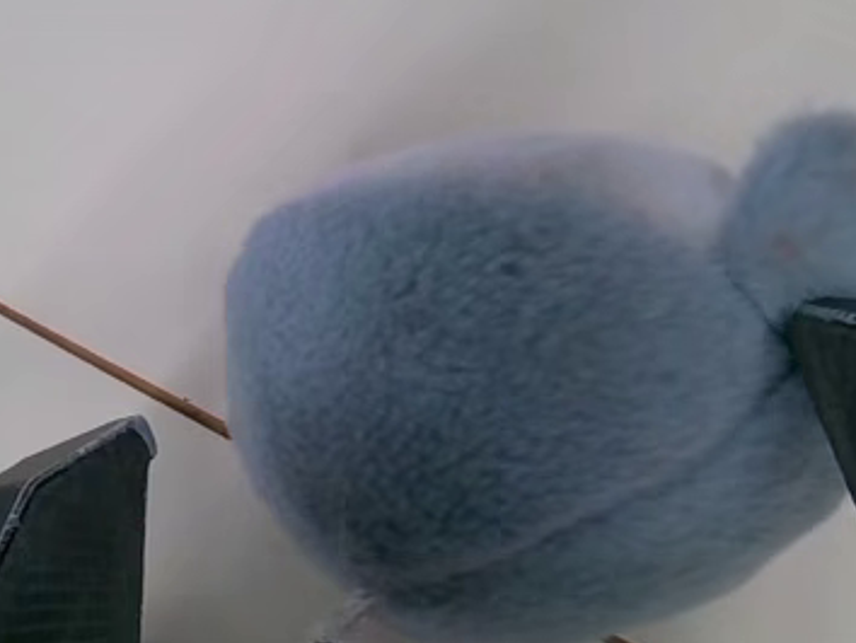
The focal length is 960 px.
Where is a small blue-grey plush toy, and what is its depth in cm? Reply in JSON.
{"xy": [533, 385], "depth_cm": 9.6}
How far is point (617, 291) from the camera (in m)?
0.097
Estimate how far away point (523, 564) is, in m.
0.098
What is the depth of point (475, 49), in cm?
21.9
